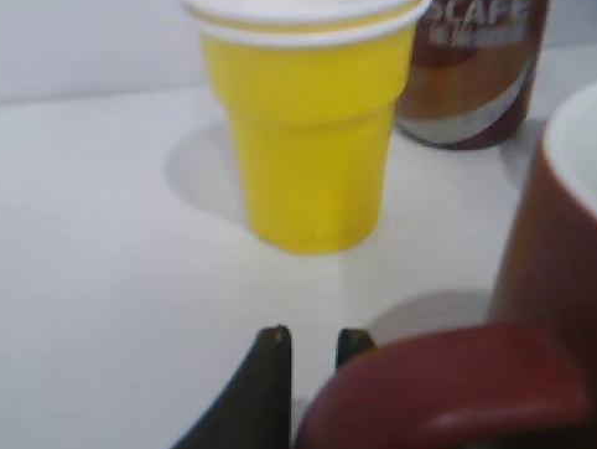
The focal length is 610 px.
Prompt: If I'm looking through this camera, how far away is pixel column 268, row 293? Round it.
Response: 19 centimeters

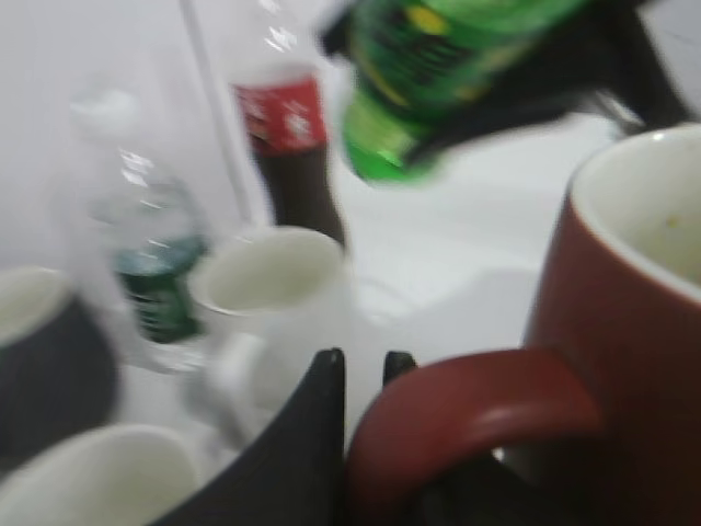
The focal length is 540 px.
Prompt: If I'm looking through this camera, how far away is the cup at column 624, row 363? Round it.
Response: 7 centimeters

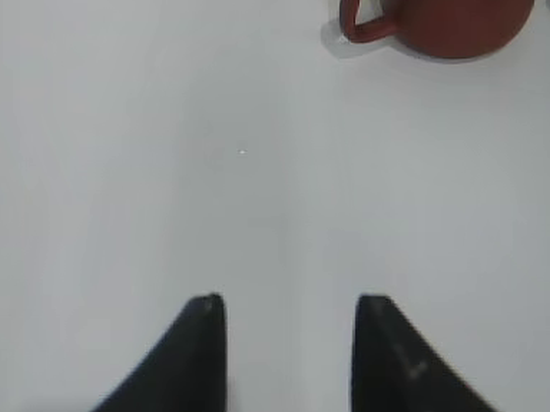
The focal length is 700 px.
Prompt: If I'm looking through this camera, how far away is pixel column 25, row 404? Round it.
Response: 29 centimeters

